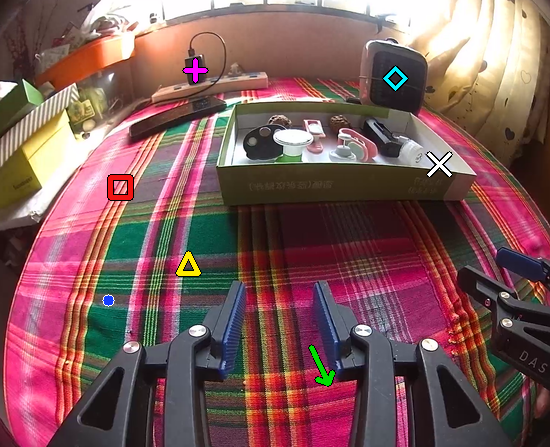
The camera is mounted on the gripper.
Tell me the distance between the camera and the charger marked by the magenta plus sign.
Approx. 37.7cm

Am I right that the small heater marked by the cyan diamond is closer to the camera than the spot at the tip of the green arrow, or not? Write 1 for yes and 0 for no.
0

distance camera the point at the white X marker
Approx. 20.8cm

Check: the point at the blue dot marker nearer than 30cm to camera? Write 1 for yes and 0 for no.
1

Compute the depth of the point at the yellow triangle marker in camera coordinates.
Approx. 14.0cm

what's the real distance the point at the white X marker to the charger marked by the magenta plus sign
Approx. 47.3cm

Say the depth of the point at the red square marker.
Approx. 20.0cm

